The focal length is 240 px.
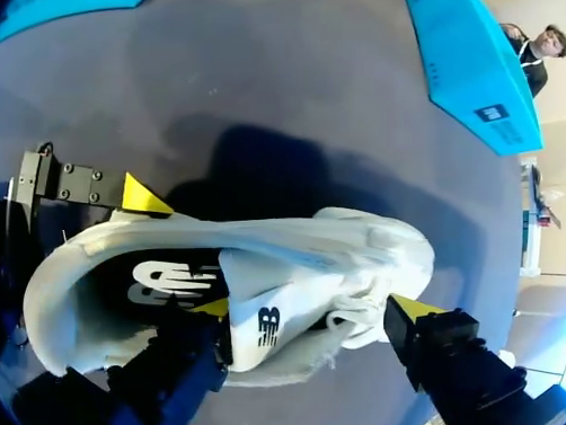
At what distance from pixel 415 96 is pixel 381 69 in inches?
2.70

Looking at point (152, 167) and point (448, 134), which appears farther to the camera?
point (448, 134)

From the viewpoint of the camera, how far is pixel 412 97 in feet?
0.868

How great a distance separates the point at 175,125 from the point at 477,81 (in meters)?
0.360

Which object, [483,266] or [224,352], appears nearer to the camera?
[224,352]

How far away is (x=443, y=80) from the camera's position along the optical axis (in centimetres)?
25.3

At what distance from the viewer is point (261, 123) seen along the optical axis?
0.189 metres

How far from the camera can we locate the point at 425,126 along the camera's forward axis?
27.2 cm

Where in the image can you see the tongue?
(263, 326)

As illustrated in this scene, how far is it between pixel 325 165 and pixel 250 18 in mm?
176

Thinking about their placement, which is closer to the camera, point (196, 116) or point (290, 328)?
point (290, 328)

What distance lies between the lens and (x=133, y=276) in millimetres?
111

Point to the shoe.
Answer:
(314, 254)

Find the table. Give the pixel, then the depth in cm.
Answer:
(281,68), 19.5 cm

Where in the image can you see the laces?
[355,318]

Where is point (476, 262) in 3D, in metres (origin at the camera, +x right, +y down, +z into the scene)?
(0.355, 0.097, 0.328)

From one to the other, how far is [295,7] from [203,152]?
208mm

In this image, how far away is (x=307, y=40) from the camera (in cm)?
20.6

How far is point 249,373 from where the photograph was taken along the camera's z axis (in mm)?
86

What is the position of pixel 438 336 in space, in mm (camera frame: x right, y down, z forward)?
(52, 44, 61)

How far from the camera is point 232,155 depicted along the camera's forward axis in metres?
0.180
